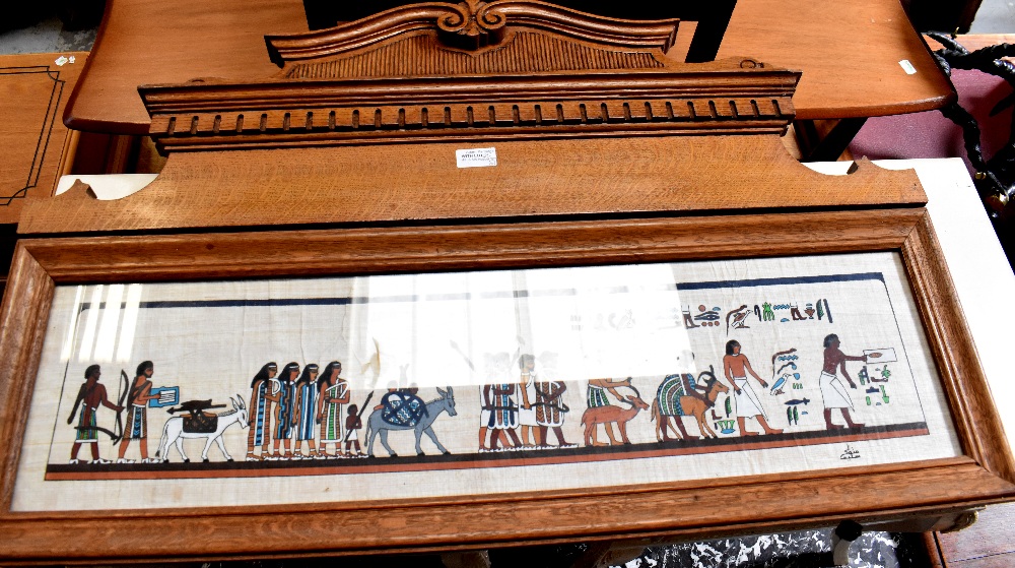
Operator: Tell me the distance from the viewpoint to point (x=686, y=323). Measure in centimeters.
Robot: approx. 98.7 cm
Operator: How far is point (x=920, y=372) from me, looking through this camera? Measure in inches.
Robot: approx. 38.2 in
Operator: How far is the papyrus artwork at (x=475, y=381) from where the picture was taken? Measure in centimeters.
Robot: approx. 94.3 cm
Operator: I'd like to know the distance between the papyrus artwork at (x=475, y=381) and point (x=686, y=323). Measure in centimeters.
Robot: approx. 24.9 cm
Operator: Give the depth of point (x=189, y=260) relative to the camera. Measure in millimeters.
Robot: approx. 984 mm
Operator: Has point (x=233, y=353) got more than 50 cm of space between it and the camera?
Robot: yes
